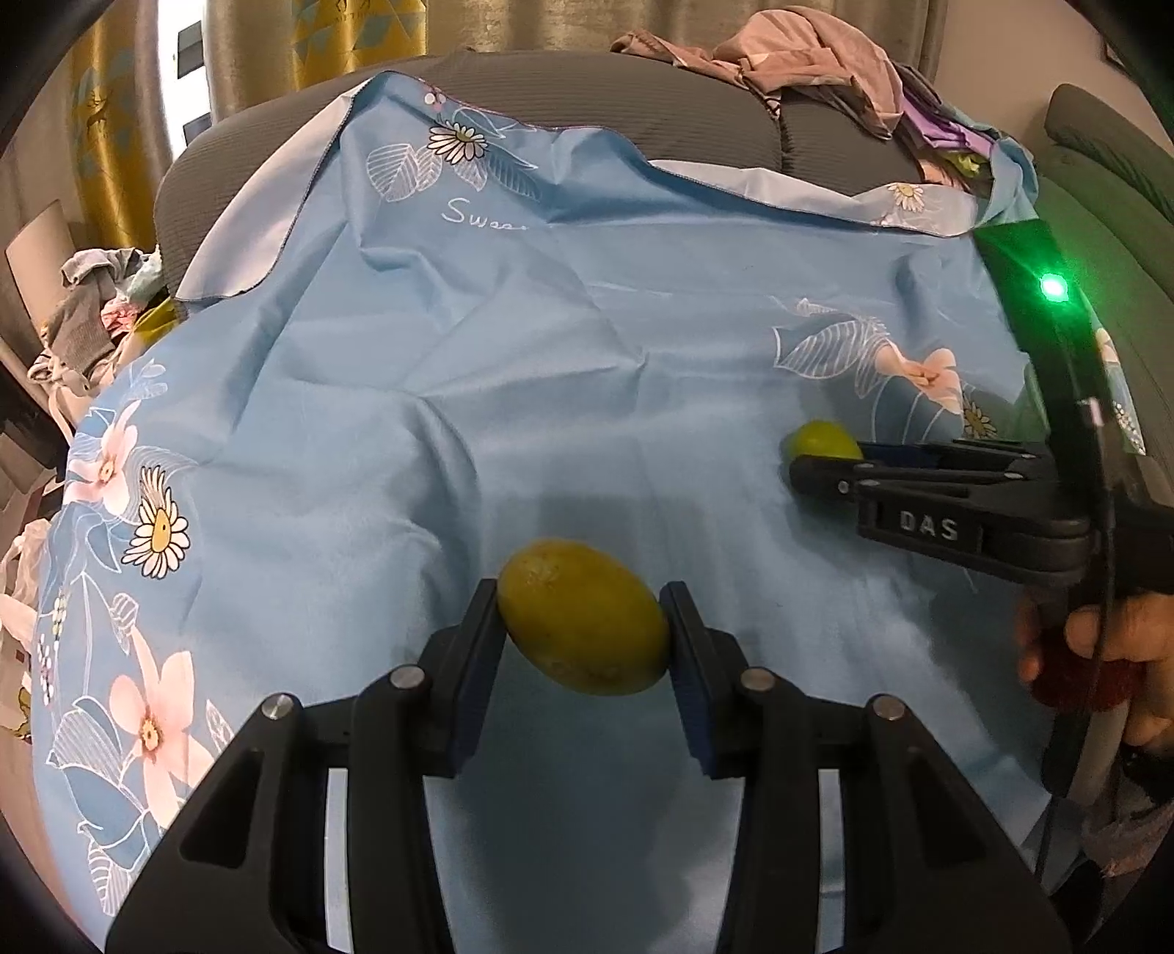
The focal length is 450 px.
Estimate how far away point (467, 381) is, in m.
0.201
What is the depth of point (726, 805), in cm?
12.2
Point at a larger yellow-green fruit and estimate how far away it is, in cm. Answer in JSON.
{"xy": [577, 610], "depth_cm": 9.6}
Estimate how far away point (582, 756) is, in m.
0.134
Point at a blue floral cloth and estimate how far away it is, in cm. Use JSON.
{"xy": [503, 332], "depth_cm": 22.9}
